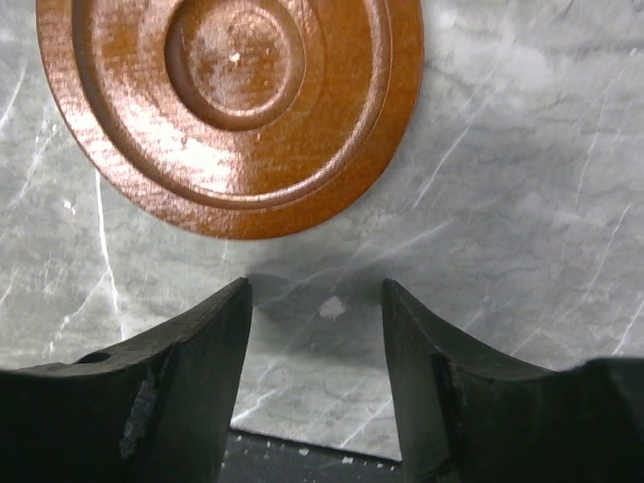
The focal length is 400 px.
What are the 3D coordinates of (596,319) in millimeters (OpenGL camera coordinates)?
(104, -31, -154)

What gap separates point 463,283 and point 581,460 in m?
0.116

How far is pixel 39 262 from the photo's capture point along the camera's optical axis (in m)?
0.150

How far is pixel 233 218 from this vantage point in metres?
0.137

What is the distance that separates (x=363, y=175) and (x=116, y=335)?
0.120 m

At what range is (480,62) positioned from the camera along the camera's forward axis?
0.397 feet

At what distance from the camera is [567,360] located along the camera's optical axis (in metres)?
0.161

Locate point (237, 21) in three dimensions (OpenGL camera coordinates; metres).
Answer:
(-0.028, 0.065, -0.118)

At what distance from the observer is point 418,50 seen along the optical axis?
4.55 inches

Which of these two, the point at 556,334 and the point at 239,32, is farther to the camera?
the point at 556,334

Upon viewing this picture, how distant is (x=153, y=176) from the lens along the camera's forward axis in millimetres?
131

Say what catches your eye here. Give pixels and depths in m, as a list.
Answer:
- sixth coaster (231,100): 0.126 m

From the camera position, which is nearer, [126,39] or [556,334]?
[126,39]

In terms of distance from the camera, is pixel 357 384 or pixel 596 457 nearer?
pixel 596 457

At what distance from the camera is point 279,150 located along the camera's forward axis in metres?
0.128

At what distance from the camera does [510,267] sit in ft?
0.480

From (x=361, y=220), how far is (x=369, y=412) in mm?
89
